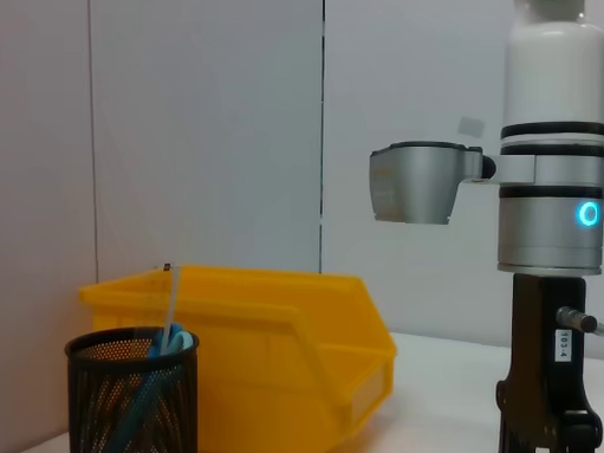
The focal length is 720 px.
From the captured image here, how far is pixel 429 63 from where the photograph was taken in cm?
88.7

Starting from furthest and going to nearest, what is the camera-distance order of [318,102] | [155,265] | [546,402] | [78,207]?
1. [318,102]
2. [155,265]
3. [78,207]
4. [546,402]

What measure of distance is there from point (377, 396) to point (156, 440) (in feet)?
0.641

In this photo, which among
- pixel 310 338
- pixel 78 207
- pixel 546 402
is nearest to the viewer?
pixel 546 402

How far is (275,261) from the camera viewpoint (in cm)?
87.5

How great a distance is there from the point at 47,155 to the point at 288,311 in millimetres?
230

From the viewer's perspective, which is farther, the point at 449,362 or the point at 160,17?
the point at 449,362

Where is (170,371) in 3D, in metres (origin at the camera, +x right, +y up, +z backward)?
(-0.080, -0.089, -0.439)

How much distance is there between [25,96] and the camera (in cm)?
54.5

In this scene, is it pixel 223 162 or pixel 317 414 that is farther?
pixel 223 162

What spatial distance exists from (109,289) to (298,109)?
40.8 centimetres

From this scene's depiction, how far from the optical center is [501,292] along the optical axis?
34.35 inches

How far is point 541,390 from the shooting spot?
0.379m

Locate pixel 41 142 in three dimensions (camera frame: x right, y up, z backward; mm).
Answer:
(-197, 64, -559)

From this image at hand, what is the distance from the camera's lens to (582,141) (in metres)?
0.371

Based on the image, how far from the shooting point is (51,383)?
1.897 ft

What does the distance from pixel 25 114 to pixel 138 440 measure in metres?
0.261

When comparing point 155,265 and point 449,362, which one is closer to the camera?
point 155,265

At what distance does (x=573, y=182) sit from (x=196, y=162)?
1.428 ft

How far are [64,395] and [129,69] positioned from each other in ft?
0.925

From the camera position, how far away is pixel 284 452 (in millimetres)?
516

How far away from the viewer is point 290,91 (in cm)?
88.3

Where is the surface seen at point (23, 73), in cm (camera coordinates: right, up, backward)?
(-20.4, 11.2, -54.2)
